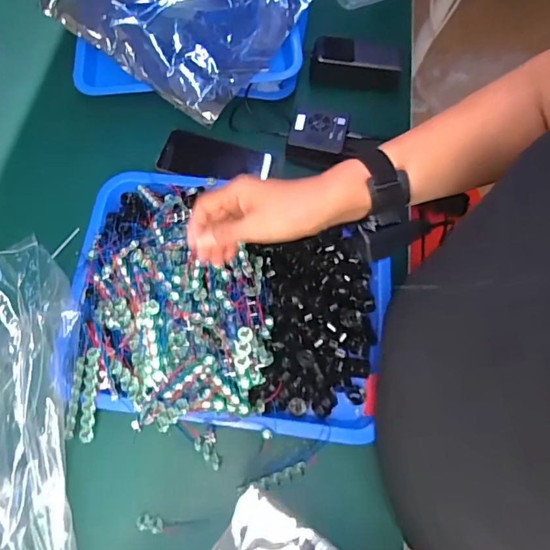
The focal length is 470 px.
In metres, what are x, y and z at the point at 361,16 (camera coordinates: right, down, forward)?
(0.141, -0.431, 0.751)

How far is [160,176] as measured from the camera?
614 mm

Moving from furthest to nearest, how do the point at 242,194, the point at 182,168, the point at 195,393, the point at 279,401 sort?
the point at 182,168
the point at 279,401
the point at 195,393
the point at 242,194

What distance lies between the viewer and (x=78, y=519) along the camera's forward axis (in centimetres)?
49.9

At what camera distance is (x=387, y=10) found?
2.532 ft

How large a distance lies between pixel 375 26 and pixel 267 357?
1.840ft

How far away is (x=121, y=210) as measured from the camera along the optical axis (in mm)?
613

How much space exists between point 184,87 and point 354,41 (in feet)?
0.905

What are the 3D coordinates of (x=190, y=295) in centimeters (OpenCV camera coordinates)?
(-9.6, 1.9, 51.6)

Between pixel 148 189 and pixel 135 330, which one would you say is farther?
pixel 148 189

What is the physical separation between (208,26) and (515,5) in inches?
47.58

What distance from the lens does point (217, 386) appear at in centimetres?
49.2

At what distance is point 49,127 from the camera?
2.177 ft

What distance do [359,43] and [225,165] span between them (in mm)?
276

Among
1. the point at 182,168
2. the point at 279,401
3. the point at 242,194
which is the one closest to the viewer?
the point at 242,194

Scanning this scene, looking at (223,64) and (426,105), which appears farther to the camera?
(426,105)

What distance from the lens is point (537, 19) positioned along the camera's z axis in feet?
4.840

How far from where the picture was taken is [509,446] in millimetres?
290

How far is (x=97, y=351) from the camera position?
1.724 ft

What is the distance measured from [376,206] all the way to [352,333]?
0.622ft

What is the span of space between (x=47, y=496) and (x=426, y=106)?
1546 mm

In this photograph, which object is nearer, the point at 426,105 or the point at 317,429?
the point at 317,429

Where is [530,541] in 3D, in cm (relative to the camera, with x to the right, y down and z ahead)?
(13.0, 13.6, 28.6)
